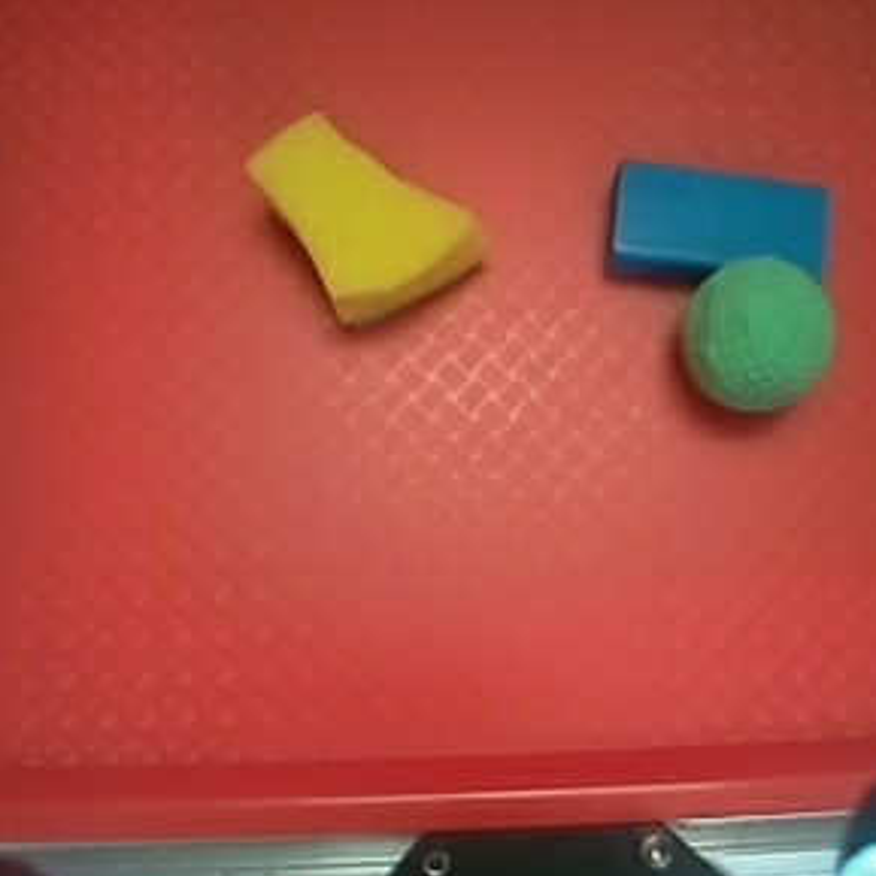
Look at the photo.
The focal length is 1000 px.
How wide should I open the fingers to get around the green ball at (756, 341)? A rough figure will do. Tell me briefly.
The span of the green ball at (756, 341) from edge to edge is 4 centimetres.
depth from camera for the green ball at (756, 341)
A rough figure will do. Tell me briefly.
The camera is separated from the green ball at (756, 341) by 25 centimetres.
